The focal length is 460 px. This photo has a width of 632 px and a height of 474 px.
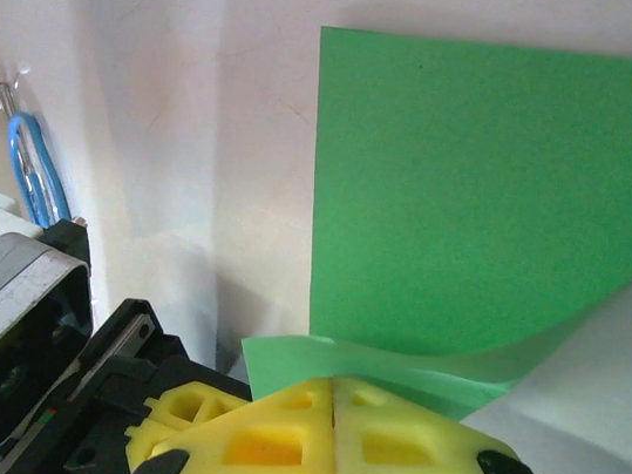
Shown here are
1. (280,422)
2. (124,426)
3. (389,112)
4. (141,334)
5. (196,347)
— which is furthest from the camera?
(196,347)

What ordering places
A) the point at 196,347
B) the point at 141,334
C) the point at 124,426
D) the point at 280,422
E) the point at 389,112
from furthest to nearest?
the point at 196,347, the point at 141,334, the point at 124,426, the point at 389,112, the point at 280,422

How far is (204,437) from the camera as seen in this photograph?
0.223 feet

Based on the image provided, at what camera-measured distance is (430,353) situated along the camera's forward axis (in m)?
0.100

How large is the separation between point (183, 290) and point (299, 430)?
174 mm

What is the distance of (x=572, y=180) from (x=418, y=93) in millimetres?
34

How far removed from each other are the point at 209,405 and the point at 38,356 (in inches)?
2.19

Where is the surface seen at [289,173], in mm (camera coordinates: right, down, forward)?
(-8, -19, 135)

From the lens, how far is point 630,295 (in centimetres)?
7.1

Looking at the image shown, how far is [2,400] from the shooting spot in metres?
0.126

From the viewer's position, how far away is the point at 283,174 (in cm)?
13.8

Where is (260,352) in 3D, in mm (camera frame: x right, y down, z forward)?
(-13, 27, 109)

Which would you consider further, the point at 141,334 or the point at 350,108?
the point at 141,334

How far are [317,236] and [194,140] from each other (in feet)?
0.264

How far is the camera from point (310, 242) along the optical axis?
0.136 meters

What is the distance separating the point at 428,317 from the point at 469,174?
3.3 centimetres

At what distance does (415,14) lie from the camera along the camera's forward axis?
8.9 cm

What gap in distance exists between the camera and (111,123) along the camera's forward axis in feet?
0.846

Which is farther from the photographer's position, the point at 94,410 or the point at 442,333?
the point at 94,410

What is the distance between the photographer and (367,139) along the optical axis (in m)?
0.102

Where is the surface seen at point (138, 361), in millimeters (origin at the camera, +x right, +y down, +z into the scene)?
(-64, 45, 168)

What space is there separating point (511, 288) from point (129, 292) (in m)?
0.288

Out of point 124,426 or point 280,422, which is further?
point 124,426
